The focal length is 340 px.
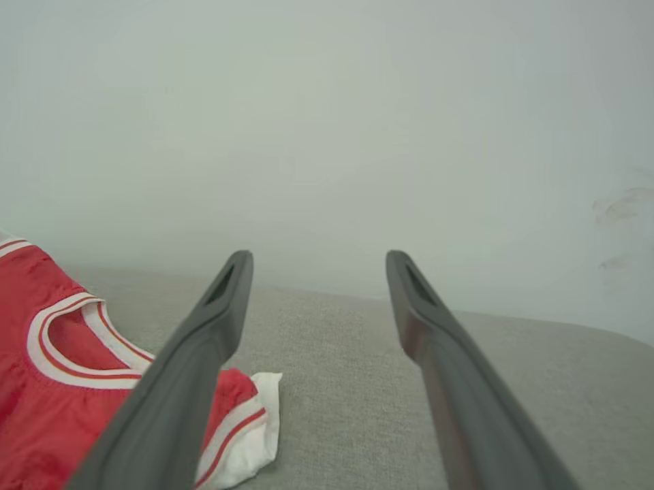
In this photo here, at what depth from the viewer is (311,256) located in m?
0.615

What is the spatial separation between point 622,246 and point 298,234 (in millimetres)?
529

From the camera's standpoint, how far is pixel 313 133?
532 mm

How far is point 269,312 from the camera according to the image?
381 mm

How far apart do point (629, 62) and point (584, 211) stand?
0.210m

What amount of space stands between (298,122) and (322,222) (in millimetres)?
173

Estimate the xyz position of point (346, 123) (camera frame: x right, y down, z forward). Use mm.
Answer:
(31, -191, 520)

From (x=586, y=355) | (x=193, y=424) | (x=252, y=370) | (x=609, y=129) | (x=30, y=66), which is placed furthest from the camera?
(x=30, y=66)

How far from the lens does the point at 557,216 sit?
0.528m

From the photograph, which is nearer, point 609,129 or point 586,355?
point 586,355

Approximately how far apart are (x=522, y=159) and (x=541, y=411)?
0.371 metres

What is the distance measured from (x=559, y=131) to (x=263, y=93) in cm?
44.7

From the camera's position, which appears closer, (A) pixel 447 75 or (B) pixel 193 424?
(B) pixel 193 424

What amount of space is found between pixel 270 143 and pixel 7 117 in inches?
21.29

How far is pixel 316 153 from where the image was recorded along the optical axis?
1.782 feet

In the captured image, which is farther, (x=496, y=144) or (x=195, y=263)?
(x=195, y=263)

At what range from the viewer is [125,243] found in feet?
2.195

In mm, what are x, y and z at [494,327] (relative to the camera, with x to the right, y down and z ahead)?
(198, 97, 396)

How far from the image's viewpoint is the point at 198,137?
562mm

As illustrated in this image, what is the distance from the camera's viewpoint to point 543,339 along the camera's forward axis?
37.6 cm

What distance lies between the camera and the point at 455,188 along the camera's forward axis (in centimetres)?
53.3

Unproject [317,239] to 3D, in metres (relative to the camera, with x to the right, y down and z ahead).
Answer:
(-0.018, -0.011, 0.600)

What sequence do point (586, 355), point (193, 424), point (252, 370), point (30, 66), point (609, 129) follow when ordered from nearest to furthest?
point (193, 424) < point (252, 370) < point (586, 355) < point (609, 129) < point (30, 66)
